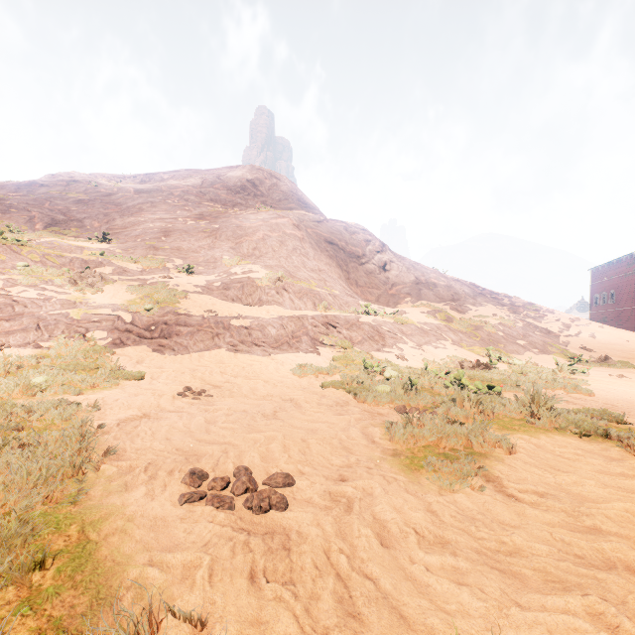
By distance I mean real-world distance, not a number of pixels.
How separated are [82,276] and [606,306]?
53770 millimetres

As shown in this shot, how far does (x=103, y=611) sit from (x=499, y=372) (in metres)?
10.7

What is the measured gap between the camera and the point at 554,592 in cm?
161

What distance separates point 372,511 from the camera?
2.23 m

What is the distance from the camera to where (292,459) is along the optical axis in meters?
3.03

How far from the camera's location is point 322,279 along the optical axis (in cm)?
1798

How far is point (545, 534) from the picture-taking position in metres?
2.05

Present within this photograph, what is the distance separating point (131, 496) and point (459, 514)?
232cm

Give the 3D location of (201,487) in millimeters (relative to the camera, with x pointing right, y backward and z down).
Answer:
(-897, -2463, 1320)

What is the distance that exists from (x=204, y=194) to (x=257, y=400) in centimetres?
3026

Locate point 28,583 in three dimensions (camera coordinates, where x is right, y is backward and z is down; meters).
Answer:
(-1.36, -1.50, 1.26)

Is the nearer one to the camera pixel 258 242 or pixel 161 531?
pixel 161 531

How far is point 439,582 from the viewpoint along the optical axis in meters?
1.61

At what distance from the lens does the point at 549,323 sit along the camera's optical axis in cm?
2223

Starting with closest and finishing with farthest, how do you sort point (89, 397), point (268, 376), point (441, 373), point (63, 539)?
point (63, 539), point (89, 397), point (268, 376), point (441, 373)

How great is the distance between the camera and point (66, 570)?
5.17ft

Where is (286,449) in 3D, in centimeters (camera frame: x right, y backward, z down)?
(-32, -326, 136)

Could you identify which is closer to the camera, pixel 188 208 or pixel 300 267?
pixel 300 267

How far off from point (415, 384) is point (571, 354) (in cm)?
1539

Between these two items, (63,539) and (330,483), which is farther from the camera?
(330,483)

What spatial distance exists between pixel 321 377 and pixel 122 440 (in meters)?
4.81

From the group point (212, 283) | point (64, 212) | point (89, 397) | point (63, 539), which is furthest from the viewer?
point (64, 212)

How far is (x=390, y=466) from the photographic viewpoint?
298 centimetres
